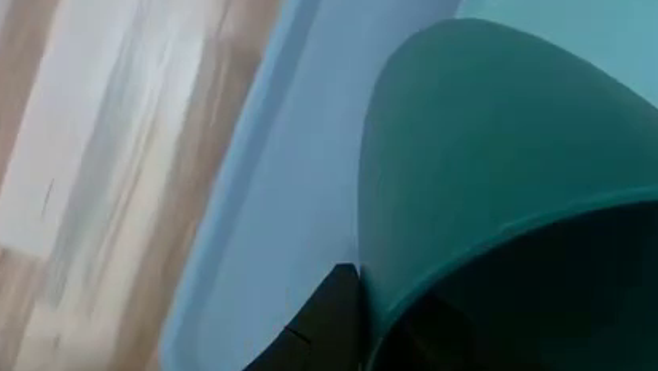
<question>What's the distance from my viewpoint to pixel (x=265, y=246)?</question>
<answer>around 14 inches</answer>
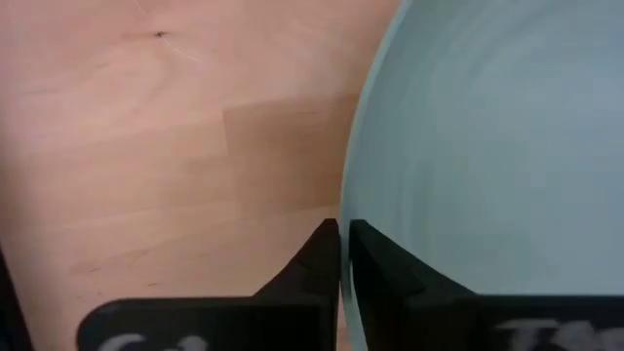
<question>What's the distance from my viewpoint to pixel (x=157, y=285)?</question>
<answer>around 5 inches</answer>
